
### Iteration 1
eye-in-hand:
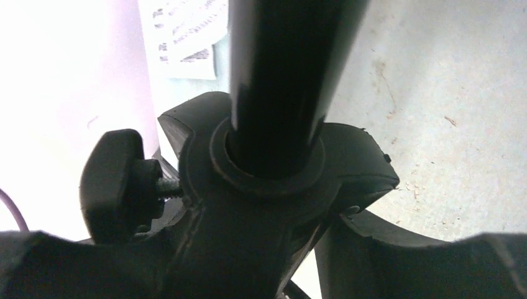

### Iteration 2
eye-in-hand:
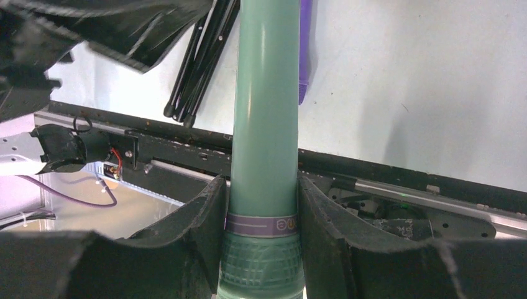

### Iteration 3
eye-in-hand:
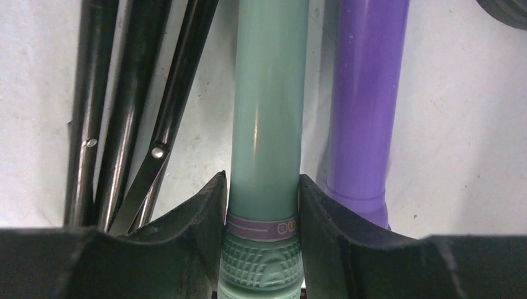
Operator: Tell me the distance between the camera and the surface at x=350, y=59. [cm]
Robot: 13 cm
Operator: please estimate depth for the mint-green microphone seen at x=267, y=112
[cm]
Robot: 12 cm
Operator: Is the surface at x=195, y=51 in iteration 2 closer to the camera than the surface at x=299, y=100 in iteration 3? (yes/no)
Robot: No
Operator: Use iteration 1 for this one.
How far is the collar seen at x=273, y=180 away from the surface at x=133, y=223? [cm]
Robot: 5 cm
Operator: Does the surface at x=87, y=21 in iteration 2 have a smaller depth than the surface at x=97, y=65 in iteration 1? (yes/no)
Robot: Yes
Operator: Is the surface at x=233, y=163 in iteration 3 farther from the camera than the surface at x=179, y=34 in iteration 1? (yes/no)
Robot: No
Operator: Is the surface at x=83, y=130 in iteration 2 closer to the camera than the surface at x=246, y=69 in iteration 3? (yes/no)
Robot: No
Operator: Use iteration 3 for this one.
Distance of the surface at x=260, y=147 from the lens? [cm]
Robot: 12 cm
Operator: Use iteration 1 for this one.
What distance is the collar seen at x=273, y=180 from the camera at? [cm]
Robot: 7 cm
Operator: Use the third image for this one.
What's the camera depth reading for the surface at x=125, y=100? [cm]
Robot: 14 cm
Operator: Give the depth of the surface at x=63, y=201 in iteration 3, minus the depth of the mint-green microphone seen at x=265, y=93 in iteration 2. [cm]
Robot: 10 cm
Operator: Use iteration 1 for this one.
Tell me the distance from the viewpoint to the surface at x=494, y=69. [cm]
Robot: 13 cm
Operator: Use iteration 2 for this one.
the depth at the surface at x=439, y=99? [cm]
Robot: 32 cm
